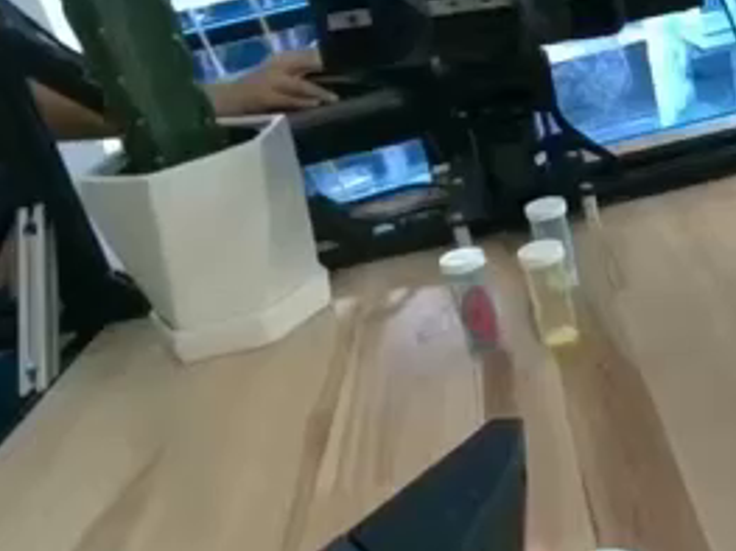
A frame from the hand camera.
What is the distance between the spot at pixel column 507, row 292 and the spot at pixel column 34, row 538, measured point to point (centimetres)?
I get 31.2 cm.
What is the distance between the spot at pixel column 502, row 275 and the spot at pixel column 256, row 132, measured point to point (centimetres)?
I get 20.1 cm.
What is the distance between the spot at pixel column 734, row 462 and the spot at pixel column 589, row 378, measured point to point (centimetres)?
I get 11.9 cm.
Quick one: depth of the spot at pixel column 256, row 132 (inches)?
I'd estimate 26.8 in.
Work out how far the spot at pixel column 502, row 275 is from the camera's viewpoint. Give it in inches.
About 25.9 in.
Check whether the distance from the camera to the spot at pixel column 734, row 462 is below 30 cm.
No
